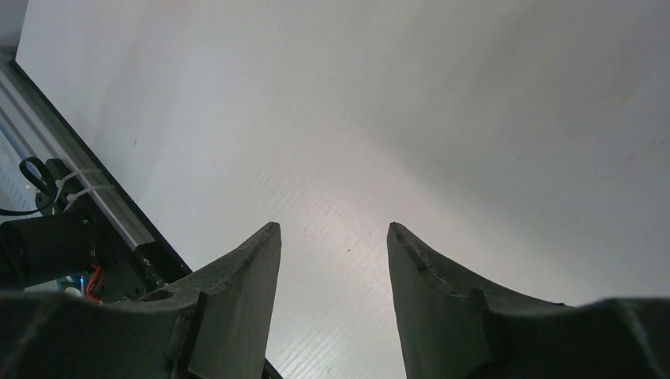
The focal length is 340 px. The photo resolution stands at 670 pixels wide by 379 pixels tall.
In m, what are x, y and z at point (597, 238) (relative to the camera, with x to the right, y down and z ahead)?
(0.129, 0.024, 0.167)

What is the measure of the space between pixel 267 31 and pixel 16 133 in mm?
388

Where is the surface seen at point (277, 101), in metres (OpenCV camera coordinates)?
(-0.043, -0.063, 0.244)

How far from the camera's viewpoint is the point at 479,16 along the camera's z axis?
180mm

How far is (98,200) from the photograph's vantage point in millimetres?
349

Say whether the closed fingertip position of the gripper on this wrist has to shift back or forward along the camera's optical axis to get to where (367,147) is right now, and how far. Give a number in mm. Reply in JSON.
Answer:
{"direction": "forward", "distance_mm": 67}

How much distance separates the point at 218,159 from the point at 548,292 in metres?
0.243

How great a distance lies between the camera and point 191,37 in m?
0.275

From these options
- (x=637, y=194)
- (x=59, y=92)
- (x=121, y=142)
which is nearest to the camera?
(x=637, y=194)

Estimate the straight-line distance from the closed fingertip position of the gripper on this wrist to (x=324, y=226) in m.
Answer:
0.088

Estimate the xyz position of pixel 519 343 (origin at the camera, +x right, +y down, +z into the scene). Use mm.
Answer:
(27, 22, 49)

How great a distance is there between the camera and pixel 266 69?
24.5 centimetres

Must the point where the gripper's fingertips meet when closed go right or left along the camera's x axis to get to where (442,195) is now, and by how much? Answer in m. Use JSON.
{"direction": "right", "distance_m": 0.063}

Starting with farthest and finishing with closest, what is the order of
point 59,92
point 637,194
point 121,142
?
point 59,92 > point 121,142 > point 637,194

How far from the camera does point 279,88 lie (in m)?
0.242

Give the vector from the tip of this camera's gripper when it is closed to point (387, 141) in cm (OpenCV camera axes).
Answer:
(3.2, -4.6, 6.1)

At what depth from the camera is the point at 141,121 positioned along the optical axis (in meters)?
0.315

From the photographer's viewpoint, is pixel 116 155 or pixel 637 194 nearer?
pixel 637 194

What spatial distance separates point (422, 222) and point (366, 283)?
5.7 centimetres

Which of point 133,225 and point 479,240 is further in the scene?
point 133,225

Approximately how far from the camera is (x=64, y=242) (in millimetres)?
317

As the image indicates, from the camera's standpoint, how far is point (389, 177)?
213mm

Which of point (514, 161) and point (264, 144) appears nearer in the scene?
point (514, 161)

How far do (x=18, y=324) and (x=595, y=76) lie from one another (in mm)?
211

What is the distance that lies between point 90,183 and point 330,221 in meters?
0.285

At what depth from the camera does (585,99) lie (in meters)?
0.164

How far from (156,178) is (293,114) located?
16.0cm
